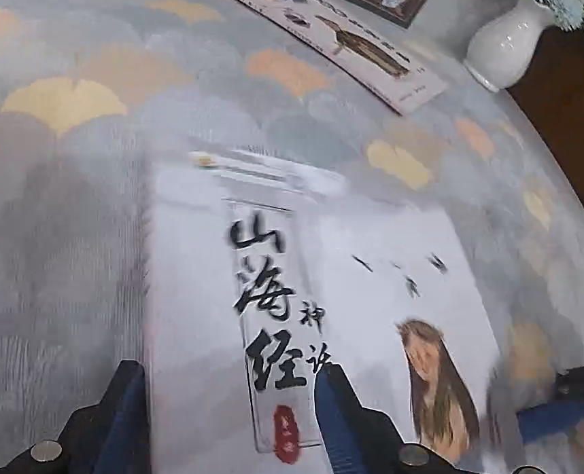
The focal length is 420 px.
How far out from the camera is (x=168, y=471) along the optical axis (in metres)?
0.10

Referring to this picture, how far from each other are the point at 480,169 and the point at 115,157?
0.28 meters

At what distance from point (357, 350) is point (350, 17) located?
0.40m

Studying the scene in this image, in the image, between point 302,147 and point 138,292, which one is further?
point 302,147

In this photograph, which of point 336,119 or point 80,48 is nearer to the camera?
point 80,48

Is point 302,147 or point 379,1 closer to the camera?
point 302,147

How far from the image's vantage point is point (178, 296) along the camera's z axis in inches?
5.22

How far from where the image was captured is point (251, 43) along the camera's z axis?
269mm

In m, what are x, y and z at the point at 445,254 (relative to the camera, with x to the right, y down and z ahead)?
(0.086, 0.009, 0.222)

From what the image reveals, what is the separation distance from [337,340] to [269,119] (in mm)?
126

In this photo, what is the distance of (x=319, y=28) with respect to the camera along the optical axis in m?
0.34

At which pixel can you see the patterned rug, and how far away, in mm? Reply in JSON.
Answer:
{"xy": [69, 132], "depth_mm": 152}

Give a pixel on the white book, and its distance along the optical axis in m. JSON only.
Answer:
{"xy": [300, 343], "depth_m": 0.143}

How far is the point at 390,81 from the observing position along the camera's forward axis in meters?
0.34

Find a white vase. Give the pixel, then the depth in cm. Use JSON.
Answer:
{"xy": [508, 40], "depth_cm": 50.8}

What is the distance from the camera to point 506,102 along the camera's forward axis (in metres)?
0.59

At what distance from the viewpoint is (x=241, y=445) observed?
11.2 centimetres

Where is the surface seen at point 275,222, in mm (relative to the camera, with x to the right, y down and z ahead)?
(-7, -6, 173)

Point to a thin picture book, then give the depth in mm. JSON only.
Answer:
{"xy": [340, 38], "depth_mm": 349}

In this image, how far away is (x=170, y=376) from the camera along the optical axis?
11.5 centimetres

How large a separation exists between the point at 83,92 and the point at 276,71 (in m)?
0.13
